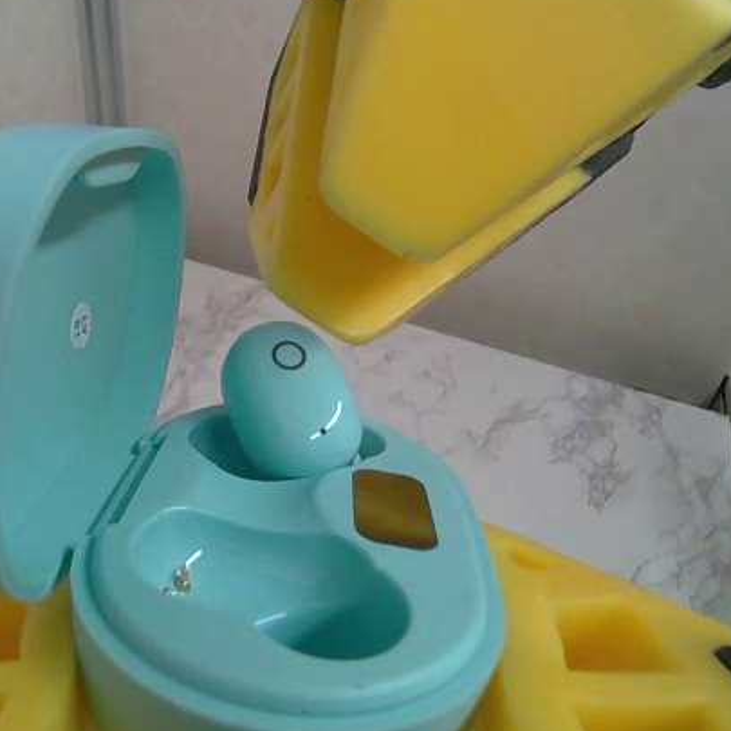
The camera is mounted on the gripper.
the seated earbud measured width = 0.6 in.
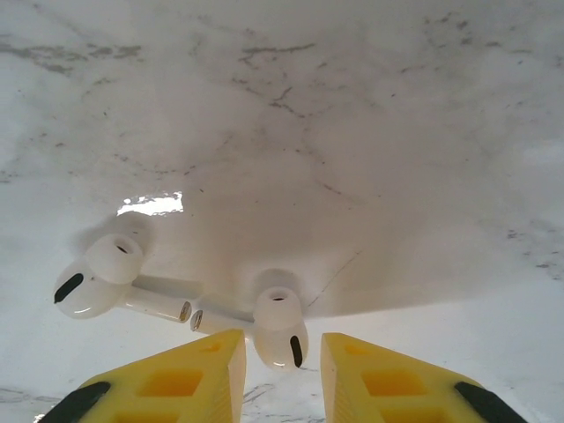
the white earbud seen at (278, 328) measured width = 0.5 in.
